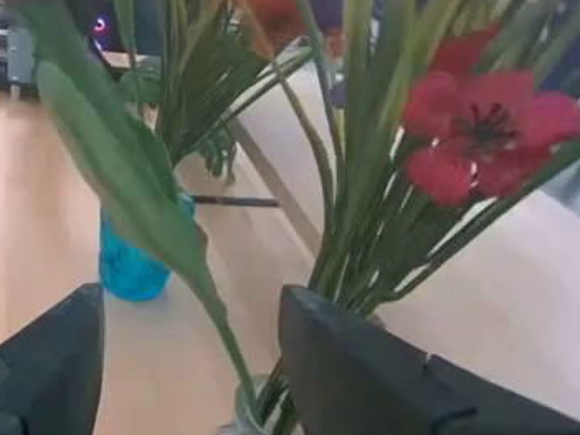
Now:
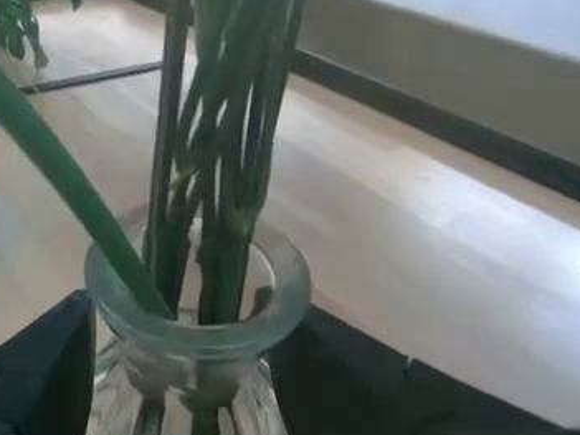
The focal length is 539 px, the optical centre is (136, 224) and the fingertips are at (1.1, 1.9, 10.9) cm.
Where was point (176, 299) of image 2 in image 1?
[267, 416]
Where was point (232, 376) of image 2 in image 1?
out of view
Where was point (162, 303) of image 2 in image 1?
[259, 416]
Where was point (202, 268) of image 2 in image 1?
[282, 409]
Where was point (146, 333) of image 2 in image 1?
[248, 428]
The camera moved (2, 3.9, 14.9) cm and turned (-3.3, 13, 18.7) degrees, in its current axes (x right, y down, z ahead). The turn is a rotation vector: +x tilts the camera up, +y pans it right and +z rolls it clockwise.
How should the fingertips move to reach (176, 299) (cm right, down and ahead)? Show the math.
In image 1: (267, 416)
Lens distortion: too large to triangulate
Depth ≈ 10.1 cm
Right of the camera = (x - centre x) · depth / focal length = (176 - 136) · 10.1 / 539 = 0.7 cm
Down from the camera = (y - centre y) · depth / focal length = (299 - 224) · 10.1 / 539 = 1.4 cm
From the fingertips = (right, down, depth) - fingertips = (0.7, 1.4, 10.1) - (1.1, 1.9, 10.9) = (-0.4, -0.5, -0.8) cm
Would closing now pinch that exact spot? yes
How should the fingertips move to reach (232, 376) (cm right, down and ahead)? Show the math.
In image 1: out of view, so can't triangulate
Depth ≈ 9.3 cm
Right of the camera = (x - centre x) · depth / focal length = (232 - 136) · 9.3 / 539 = 1.7 cm
Down from the camera = (y - centre y) · depth / focal length = (376 - 224) · 9.3 / 539 = 2.6 cm
From the fingertips = (right, down, depth) - fingertips = (1.7, 2.6, 9.3) - (1.1, 1.9, 10.9) = (0.6, 0.7, -1.6) cm
Would closing now pinch that exact spot? yes
